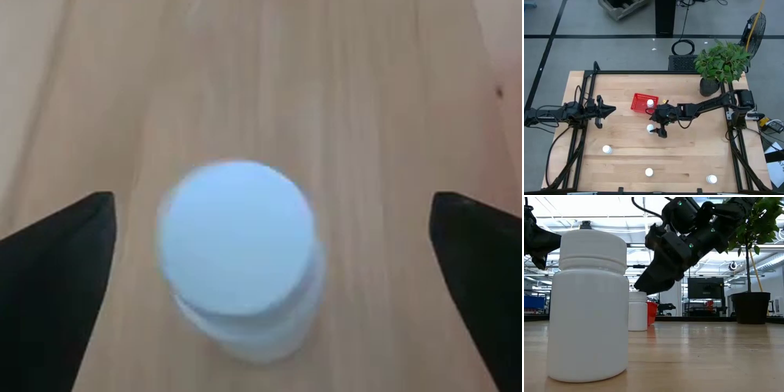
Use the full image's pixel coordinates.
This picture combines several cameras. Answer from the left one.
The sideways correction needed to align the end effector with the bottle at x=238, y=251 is 0.7 cm to the left.
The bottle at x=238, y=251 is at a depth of 11.2 cm.
